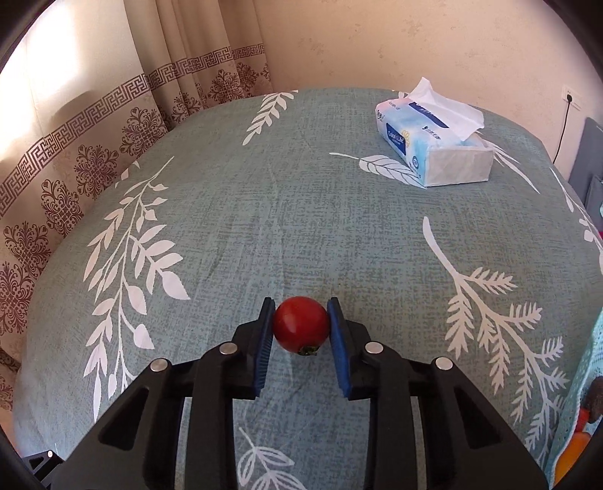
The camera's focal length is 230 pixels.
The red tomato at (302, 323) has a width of 2.8 centimeters.
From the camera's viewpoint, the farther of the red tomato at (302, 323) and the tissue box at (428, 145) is the tissue box.
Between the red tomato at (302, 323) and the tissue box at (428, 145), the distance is 17.3 centimeters.
